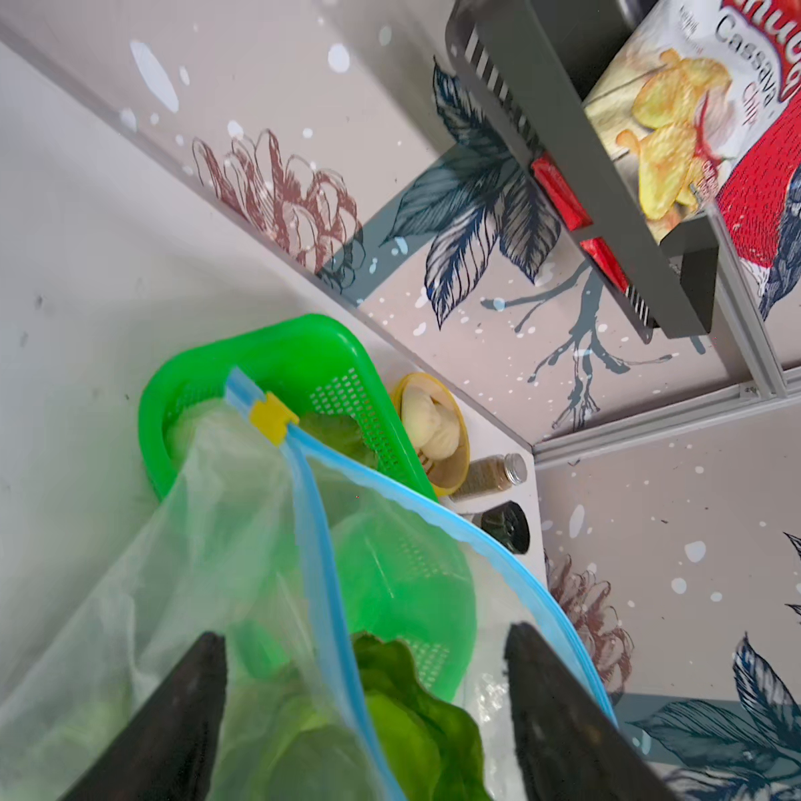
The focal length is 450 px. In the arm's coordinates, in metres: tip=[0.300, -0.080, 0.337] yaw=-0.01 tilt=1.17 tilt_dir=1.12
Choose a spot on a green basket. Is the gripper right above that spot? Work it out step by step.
Green basket: pixel (304, 357)
Spot straight below the gripper: (9, 659)
Offset right in the image ≈ 0.173 m
Offset up in the image ≈ 0.274 m
Image right, in the arm's axes = (cos(yaw), sin(yaw)) = (cos(-0.01), sin(-0.01)) = (1.000, -0.010)
Image up, in the arm's axes = (-sin(yaw), cos(yaw)) = (0.010, 1.000)
Move = offset right × image right + offset up × image up = 0.173 × (1.000, -0.010) + 0.274 × (0.010, 1.000) = (0.176, 0.272) m
Target = tip + move = (0.300, -0.080) + (0.176, 0.272) = (0.476, 0.192) m
Distance to move = √(0.176² + 0.272²) = 0.324 m
Lined up (within 0.02 m)? 0.324 ≥ 0.02, so no
